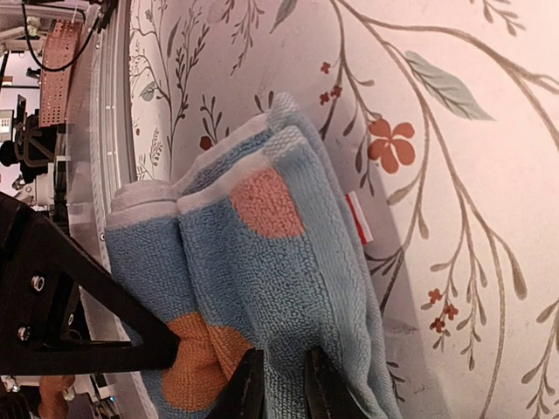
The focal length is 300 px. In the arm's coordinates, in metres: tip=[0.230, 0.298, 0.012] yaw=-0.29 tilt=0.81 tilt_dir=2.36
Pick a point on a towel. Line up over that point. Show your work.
Towel: pixel (278, 279)
Going straight down, the gripper lands at: (284, 359)
Gap right in the image ~ -0.002 m
Gap up in the image ~ 0.030 m
Image right, in the arm's axes = (cos(yaw), sin(yaw)) = (cos(-0.29), sin(-0.29)) = (0.958, -0.286)
Image up, in the arm's axes = (-sin(yaw), cos(yaw)) = (0.286, 0.958)
Move = gap right * image right + gap up * image up = -0.002 * (0.958, -0.286) + 0.030 * (0.286, 0.958) = (0.007, 0.029) m
Target = tip + move = (0.230, 0.298) + (0.007, 0.029) = (0.237, 0.327) m
Distance to move = sqrt(0.007**2 + 0.029**2) = 0.030 m
Lined up already (within 0.02 m)? 0.030 >= 0.02, so no
